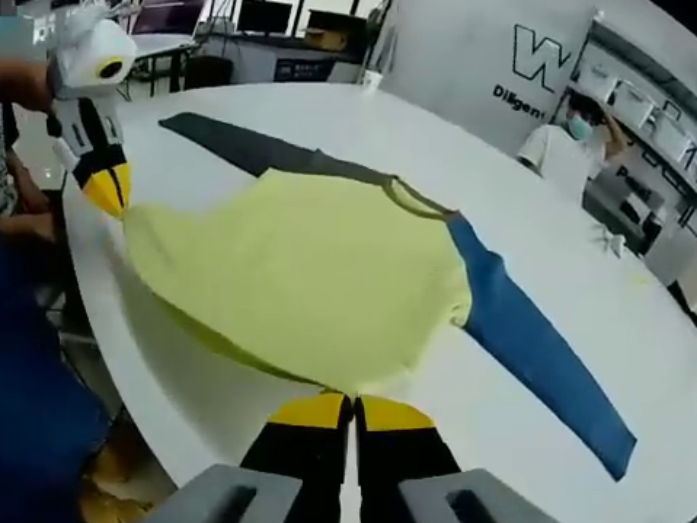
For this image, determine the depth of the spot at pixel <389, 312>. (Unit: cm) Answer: The camera is 29.7 cm from the spot at pixel <389, 312>.
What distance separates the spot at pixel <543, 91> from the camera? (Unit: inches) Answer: About 76.5 in from the camera.
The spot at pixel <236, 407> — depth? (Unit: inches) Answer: 7.6 in or so.
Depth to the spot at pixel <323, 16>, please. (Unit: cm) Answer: It's roughly 308.7 cm from the lens.
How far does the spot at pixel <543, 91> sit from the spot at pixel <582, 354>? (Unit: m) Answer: Roughly 2.624 m.
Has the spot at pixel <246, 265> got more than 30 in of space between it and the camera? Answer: No.
